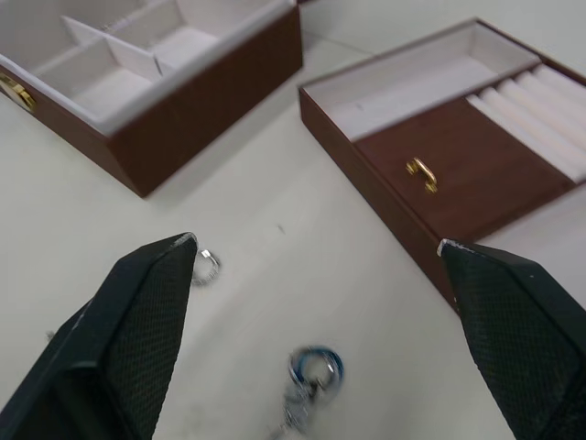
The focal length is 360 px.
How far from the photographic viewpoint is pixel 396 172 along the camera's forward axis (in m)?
0.189

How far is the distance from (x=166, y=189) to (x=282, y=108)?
0.105 m

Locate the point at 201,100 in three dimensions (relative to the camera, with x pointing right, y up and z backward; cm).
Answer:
(-5.6, 7.5, -22.5)

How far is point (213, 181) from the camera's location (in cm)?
23.4

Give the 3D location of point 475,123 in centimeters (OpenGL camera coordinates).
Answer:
(10.7, 5.5, -20.5)

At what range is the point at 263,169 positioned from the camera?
0.236 metres

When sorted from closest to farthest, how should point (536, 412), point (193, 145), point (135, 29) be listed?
point (536, 412) → point (193, 145) → point (135, 29)

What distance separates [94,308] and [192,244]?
1.35 inches

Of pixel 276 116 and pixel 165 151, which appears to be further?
pixel 276 116

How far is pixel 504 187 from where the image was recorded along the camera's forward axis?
0.576 feet

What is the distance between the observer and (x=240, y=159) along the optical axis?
24.3cm

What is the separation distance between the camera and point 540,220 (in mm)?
198

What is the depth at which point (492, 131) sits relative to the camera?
20.0cm

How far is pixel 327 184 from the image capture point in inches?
8.84

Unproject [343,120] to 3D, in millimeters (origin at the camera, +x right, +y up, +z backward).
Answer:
(35, 65, -238)

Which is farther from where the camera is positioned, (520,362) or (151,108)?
(151,108)

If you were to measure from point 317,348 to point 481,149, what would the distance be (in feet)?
0.446

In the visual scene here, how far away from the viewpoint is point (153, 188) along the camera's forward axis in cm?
22.8

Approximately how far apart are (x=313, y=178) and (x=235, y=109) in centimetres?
7.8

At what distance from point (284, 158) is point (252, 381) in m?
0.140

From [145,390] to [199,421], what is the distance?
0.338ft

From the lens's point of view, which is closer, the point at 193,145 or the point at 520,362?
the point at 520,362

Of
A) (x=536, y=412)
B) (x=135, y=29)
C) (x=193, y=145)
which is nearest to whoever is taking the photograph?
(x=536, y=412)
